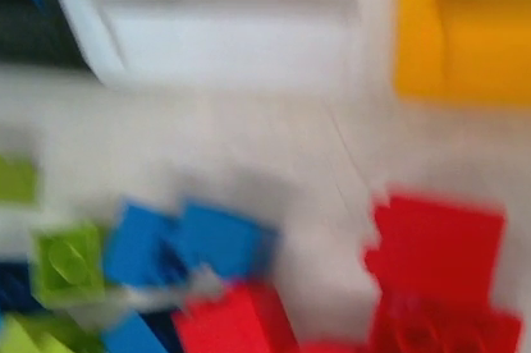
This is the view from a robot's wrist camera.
After a top-bottom mirror of this image, would the blue brick at (140,258) sit in the left or right half?
Answer:
Left.
Would a coin placed midway between the blue brick at (140,258) and the red lego at (237,338) be on the right of the red lego at (237,338) in the photo?
Answer:
No.
If y grows downward from the top of the photo, does the red lego at (237,338) have a bigger y than the blue brick at (140,258)?
Answer:
Yes.
